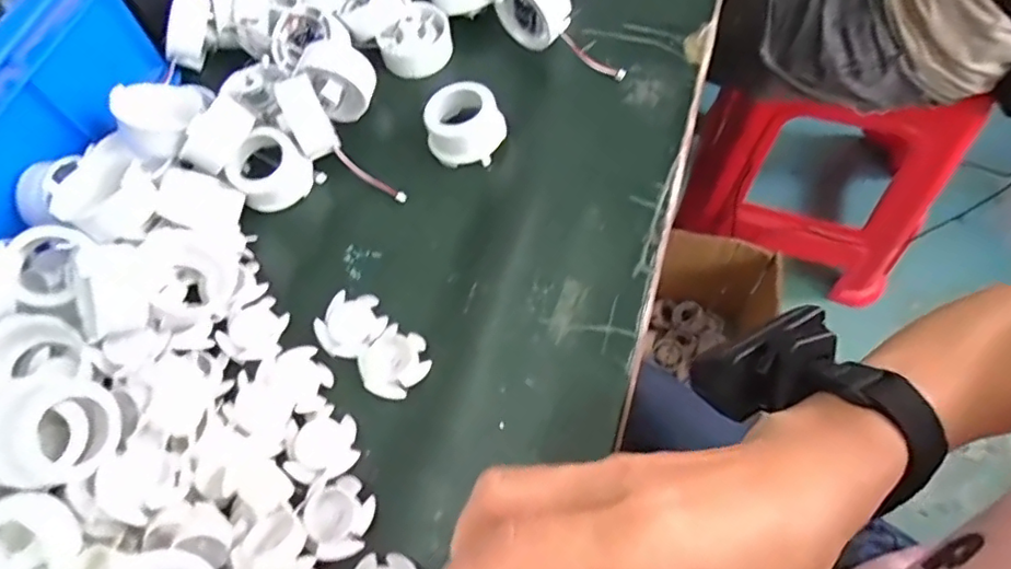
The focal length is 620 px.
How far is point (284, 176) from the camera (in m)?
0.412
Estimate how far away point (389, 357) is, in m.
0.361
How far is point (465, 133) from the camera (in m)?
0.410
